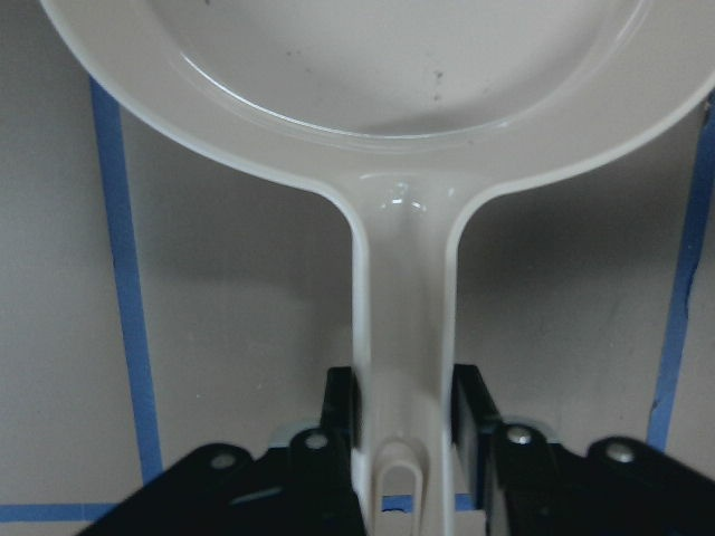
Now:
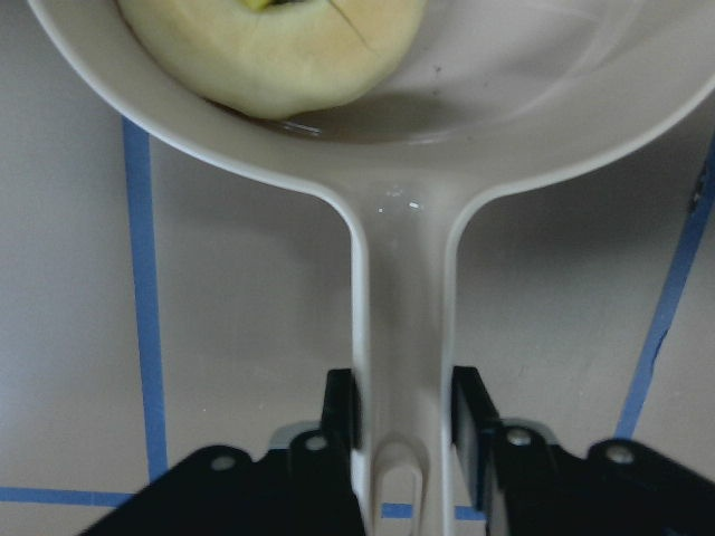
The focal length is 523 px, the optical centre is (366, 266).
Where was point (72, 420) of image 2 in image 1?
[55, 418]
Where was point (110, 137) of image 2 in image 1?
[81, 95]
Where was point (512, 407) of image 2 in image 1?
[534, 370]
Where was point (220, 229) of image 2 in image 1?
[202, 187]
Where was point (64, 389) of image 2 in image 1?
[45, 382]
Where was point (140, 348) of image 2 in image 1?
[124, 329]
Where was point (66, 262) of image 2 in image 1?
[42, 237]
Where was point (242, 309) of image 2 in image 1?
[232, 277]
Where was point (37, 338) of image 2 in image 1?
[14, 326]
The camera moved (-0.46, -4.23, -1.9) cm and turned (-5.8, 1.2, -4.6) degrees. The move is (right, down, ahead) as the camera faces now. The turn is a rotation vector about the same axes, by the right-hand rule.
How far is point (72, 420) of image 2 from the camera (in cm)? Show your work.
Same point in image 1: (55, 418)
Lens distortion: small
Without the rotation = (55, 418) rotated by (5.8, -1.2, 4.6) degrees = (38, 338)
Disparity in y = 338 - 420 = -82 px
Pixels from centre = 338 - 266 = 72 px
Depth = (focal length * move down - pixels from centre * move ahead) / disparity = (523 * (-4.23) - 72 * (-1.9)) / (-82) = (-2212.29 - (-136.8)) / (-82) = -2075.49 / (-82) = 25.3 cm
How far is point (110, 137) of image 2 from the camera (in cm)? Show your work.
Same point in image 1: (81, 95)
Lens distortion: small
Without the rotation = (81, 95) rotated by (5.8, -1.2, 4.6) degrees = (72, 7)
Disparity in y = 7 - 137 = -130 px
Pixels from centre = 7 - 266 = -259 px
Depth = (focal length * move down - pixels from centre * move ahead) / disparity = (523 * (-4.23) - (-259) * (-1.9)) / (-130) = (-2212.29 - 492.1) / (-130) = -2704.39 / (-130) = 20.8 cm
